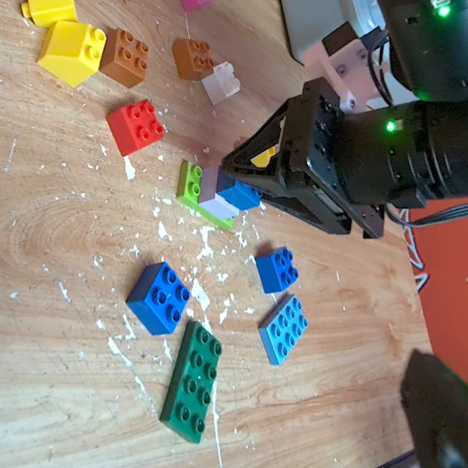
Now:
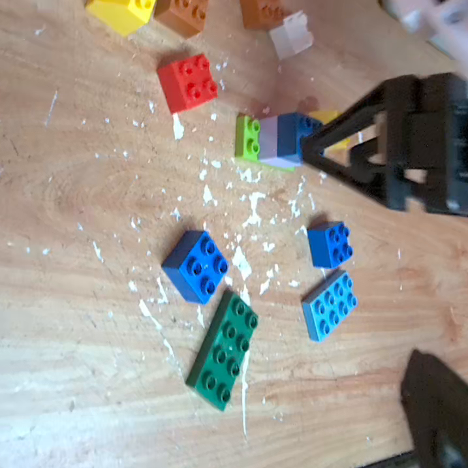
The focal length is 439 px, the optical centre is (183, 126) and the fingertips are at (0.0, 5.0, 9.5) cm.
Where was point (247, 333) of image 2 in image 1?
[213, 361]
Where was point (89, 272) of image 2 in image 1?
[57, 313]
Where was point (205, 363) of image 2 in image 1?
[177, 395]
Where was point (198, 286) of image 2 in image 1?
[164, 315]
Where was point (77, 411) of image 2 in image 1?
[55, 460]
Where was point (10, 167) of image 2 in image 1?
out of view
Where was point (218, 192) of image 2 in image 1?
[172, 228]
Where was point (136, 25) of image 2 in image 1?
[84, 76]
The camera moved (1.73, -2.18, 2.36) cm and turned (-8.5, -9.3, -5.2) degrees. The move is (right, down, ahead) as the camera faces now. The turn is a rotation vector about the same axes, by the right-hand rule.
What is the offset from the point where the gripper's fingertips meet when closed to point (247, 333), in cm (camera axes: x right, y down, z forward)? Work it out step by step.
Same point in image 1: (213, 361)
Lens distortion: small
Without the rotation = (213, 361) rotated by (8.5, 9.3, 5.2) degrees = (264, 291)
Parallax in y = 291 - 333 = -42 px
Pixels from centre = 291 - 126 = 165 px
Depth = (focal length · move down - pixels from centre · move ahead) / parallax = (439 · (-2.18) - 165 · 2.36) / (-42) = (-957.02 - 389.4) / (-42) = -1346.42 / (-42) = 32.1 cm
Right of the camera ≈ 4.7 cm
Down from the camera ≈ 14.3 cm
From the fingertips = (right, down, depth) - fingertips = (4.7, 14.3, 32.1) - (0.0, 5.0, 9.5) = (4.7, 9.3, 22.6) cm
Is that point where the fingertips would close? no
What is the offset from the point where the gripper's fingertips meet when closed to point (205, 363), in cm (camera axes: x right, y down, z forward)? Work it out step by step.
Same point in image 1: (177, 395)
Lens distortion: small
Without the rotation = (177, 395) rotated by (8.5, 9.3, 5.2) degrees = (227, 315)
Parallax in y = 315 - 363 = -48 px
Pixels from centre = 315 - 126 = 189 px
Depth = (focal length · move down - pixels from centre · move ahead) / parallax = (439 · (-2.18) - 189 · 2.36) / (-48) = (-957.02 - 446.04) / (-48) = -1403.06 / (-48) = 29.2 cm
Right of the camera ≈ 1.5 cm
Down from the camera ≈ 14.9 cm
From the fingertips = (right, down, depth) - fingertips = (1.5, 14.9, 29.2) - (0.0, 5.0, 9.5) = (1.5, 9.9, 19.7) cm
Is that point where the fingertips would close? no
